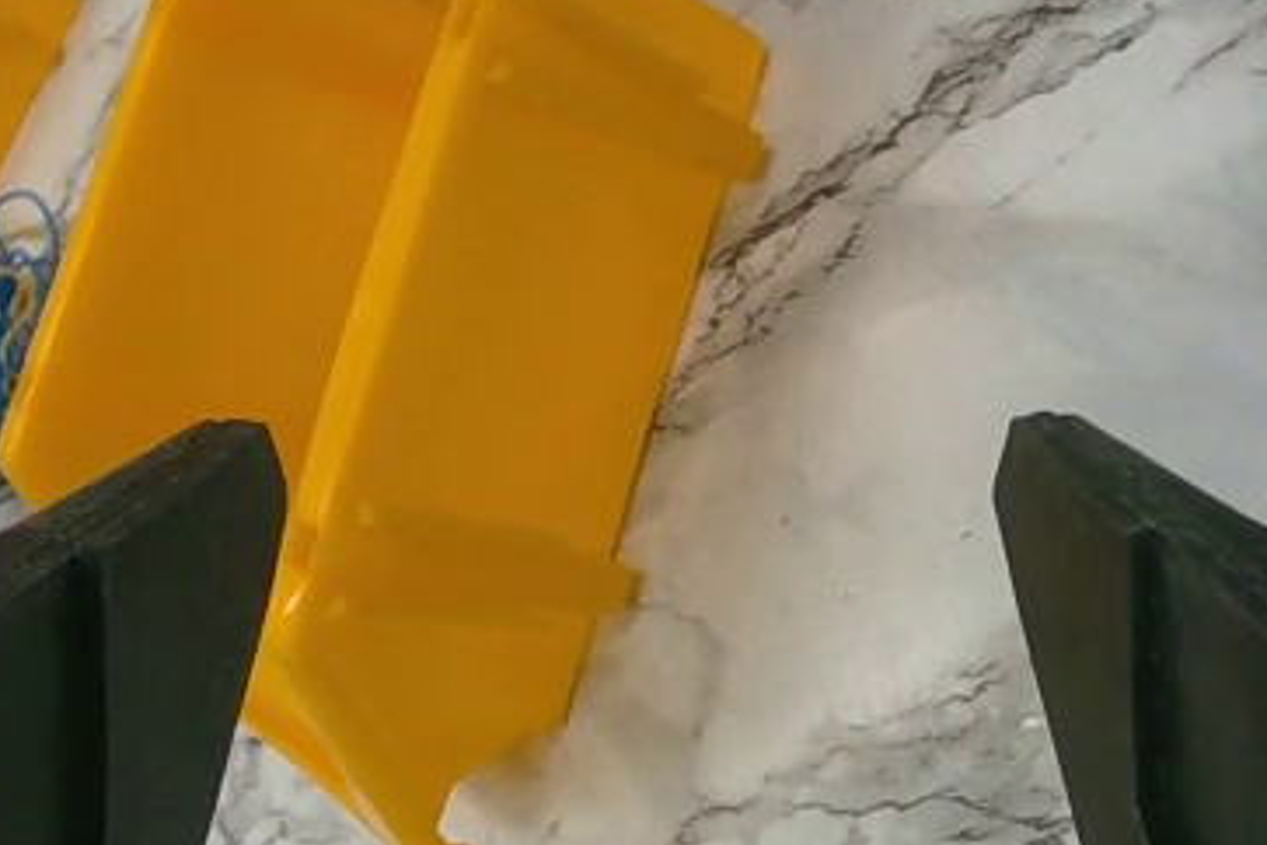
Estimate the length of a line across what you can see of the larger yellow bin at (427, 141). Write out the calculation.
Real size ≈ 12.9 cm
Edges: (84, 212), (655, 408)
Size in pixels = √((655 − 84)² + (408 − 212)²) = 604 px
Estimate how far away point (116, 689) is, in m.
0.108
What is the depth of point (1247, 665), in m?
0.087
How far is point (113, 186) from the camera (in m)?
0.291
